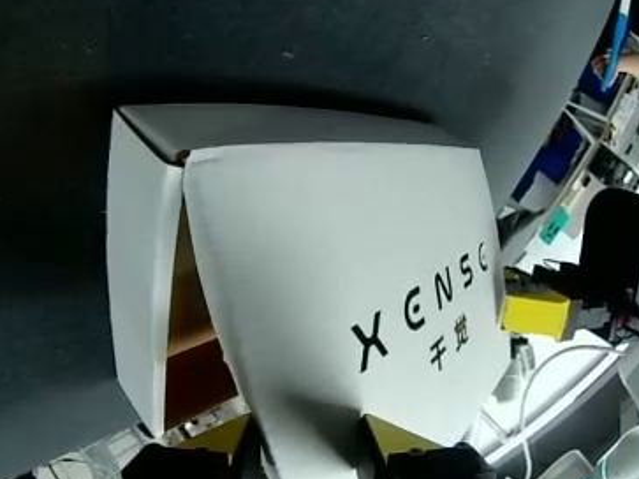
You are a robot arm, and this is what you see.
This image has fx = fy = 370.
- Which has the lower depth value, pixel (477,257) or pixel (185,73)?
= pixel (185,73)
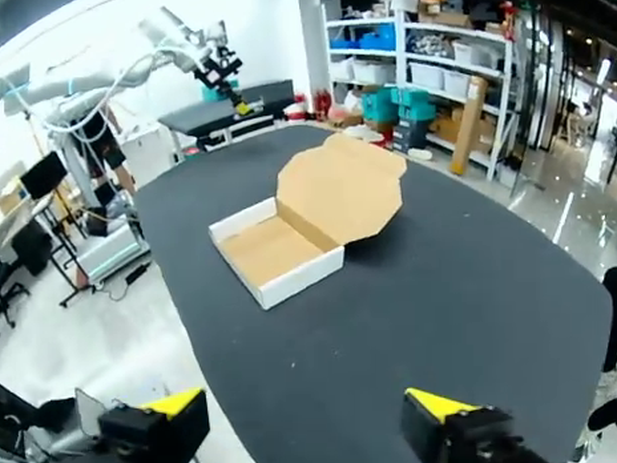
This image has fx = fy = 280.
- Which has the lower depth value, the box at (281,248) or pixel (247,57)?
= box at (281,248)
